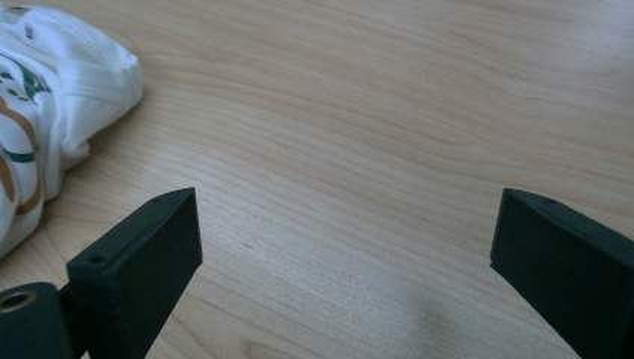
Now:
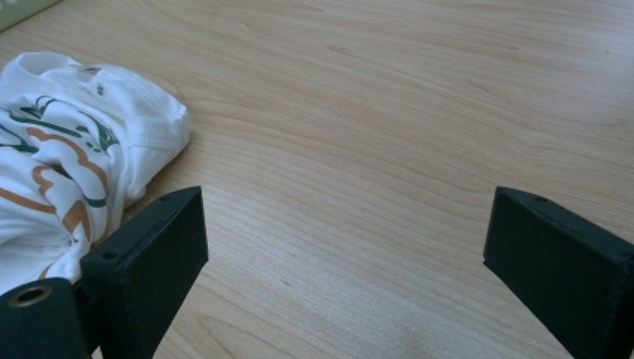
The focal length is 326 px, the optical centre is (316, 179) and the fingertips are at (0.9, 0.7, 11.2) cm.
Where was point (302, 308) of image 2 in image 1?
[264, 272]
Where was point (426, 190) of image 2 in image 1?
[404, 144]
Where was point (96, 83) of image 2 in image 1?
[24, 24]
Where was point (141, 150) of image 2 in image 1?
[77, 99]
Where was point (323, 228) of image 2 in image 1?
[290, 185]
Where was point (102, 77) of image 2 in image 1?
[31, 17]
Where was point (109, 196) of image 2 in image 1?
[40, 152]
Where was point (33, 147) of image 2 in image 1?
out of view
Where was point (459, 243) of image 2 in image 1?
[439, 198]
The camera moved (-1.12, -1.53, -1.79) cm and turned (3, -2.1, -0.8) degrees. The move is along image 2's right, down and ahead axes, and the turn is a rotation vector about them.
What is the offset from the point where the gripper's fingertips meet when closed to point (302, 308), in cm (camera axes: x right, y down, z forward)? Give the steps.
Match in image 1: (264, 272)
Lens distortion: small
Without the rotation = (264, 272) rotated by (-3, 2.1, 0.8) degrees = (274, 290)
Disparity in x = 274 - 302 = -28 px
Pixels from centre = 274 - 316 = -42 px
Depth = (focal length * move right - pixels from centre * move ahead) / disparity = (326 * (-1.12) - (-42) * (-1.79)) / (-28) = (-365.12 - 75.18) / (-28) = -440.3 / (-28) = 15.7 cm
Right of the camera = (x - centre x) * depth / focal length = (302 - 316) * 15.7 / 326 = -0.7 cm
Down from the camera = (y - centre y) * depth / focal length = (308 - 179) * 15.7 / 326 = 6.2 cm
Offset = (right, down, depth) - fingertips = (-0.7, 6.2, 15.7) - (0.9, 0.7, 11.2) = (-1.6, 5.5, 4.5) cm
If I closed now, would that point be between the fingertips? no
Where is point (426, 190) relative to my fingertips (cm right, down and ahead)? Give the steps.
Match in image 1: (404, 144)
Lens distortion: small
Without the rotation = (404, 144) rotated by (-3, 2.1, 0.8) degrees = (417, 162)
Disparity in y = 162 - 190 = -28 px
Pixels from centre = 162 - 179 = -17 px
Depth = (focal length * move down - pixels from centre * move ahead) / disparity = (326 * (-1.53) - (-17) * (-1.79)) / (-28) = (-498.78 - 30.43) / (-28) = -529.21 / (-28) = 18.9 cm
Right of the camera = (x - centre x) * depth / focal length = (426 - 316) * 18.9 / 326 = 6.4 cm
Down from the camera = (y - centre y) * depth / focal length = (190 - 179) * 18.9 / 326 = 0.6 cm
Offset = (right, down, depth) - fingertips = (6.4, 0.6, 18.9) - (0.9, 0.7, 11.2) = (5.5, -0.1, 7.7) cm
If I closed now, would that point be between the fingertips? no
